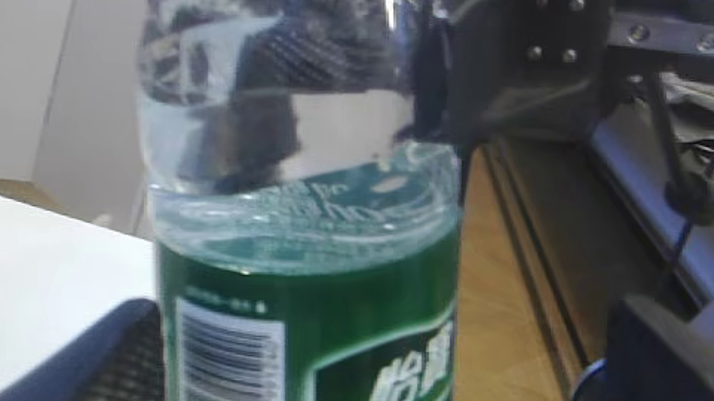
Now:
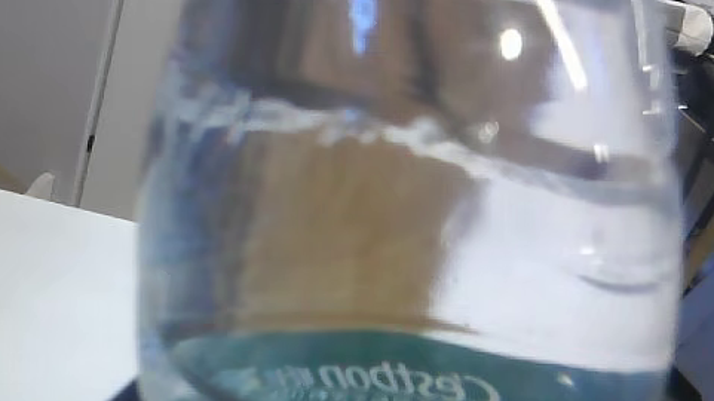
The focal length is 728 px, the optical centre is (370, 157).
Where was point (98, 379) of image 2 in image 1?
hidden
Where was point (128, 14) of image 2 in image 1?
hidden
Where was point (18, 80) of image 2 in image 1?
[85, 128]
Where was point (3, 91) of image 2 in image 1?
[71, 137]
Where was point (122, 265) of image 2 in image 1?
hidden
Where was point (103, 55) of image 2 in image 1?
hidden
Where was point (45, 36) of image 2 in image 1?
[112, 87]
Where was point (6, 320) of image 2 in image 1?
[64, 327]
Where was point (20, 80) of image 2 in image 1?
[86, 128]
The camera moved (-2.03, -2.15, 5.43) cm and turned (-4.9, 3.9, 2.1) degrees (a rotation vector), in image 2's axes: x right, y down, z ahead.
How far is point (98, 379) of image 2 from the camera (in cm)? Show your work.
Same point in image 1: hidden, so can't triangulate
Depth by eye ≈ 52.3 cm
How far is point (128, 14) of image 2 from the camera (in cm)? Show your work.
Same point in image 1: hidden, so can't triangulate
Depth by eye ≈ 156.0 cm
